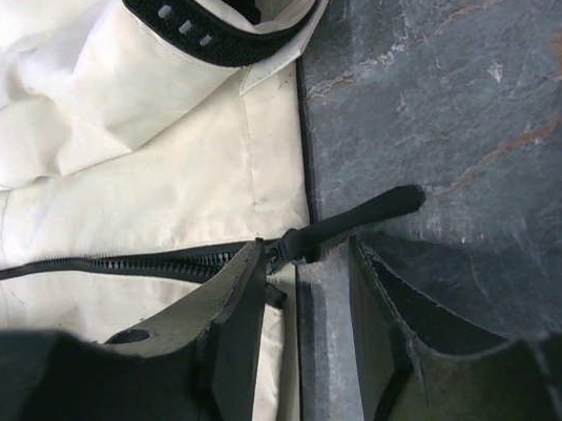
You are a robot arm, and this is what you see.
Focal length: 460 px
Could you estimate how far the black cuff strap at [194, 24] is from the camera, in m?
0.120
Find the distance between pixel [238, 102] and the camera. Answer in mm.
182
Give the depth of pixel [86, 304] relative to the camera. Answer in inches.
10.1
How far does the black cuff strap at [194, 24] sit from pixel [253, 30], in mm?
16
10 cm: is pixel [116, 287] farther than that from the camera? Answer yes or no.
yes
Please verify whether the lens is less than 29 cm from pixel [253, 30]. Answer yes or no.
yes
